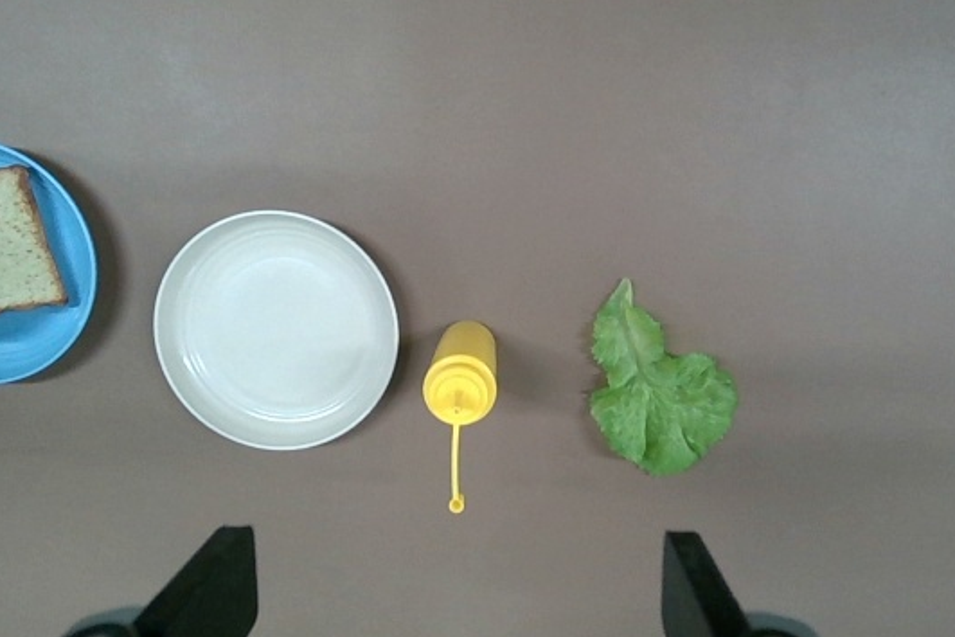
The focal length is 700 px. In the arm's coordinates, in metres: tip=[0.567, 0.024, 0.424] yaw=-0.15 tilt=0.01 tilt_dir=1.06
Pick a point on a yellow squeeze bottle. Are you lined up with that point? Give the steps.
Yellow squeeze bottle: pixel (461, 373)
Going straight down, the gripper lands at: (493, 309)
Offset right in the image ≈ -0.018 m
Offset up in the image ≈ -0.021 m
Image right, in the arm's axes = (cos(yaw), sin(yaw)) = (cos(-0.15), sin(-0.15)) = (0.989, -0.149)
Image up, in the arm's axes = (-sin(yaw), cos(yaw)) = (0.149, 0.989)
Move = offset right * image right + offset up * image up = -0.018 * (0.989, -0.149) + (-0.021) * (0.149, 0.989) = (-0.021, -0.018) m
Goal = tip + move = (0.567, 0.024) + (-0.021, -0.018) = (0.546, 0.006) m
Distance to move = sqrt((-0.021)^2 + (-0.018)^2) = 0.028 m
Lined up (within 0.02 m)? 0.028 >= 0.02, so no
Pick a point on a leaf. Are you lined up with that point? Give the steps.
Leaf: pixel (664, 407)
Going straight down, the gripper lands at: (493, 309)
Offset right in the image ≈ 0.144 m
Offset up in the image ≈ -0.083 m
Image right, in the arm's axes = (cos(yaw), sin(yaw)) = (cos(-0.15), sin(-0.15)) = (0.989, -0.149)
Image up, in the arm's axes = (-sin(yaw), cos(yaw)) = (0.149, 0.989)
Move = offset right * image right + offset up * image up = 0.144 * (0.989, -0.149) + (-0.083) * (0.149, 0.989) = (0.130, -0.104) m
Goal = tip + move = (0.567, 0.024) + (0.130, -0.104) = (0.697, -0.080) m
Distance to move = sqrt(0.130^2 + (-0.104)^2) = 0.166 m
Lined up (within 0.02 m)? 0.166 >= 0.02, so no
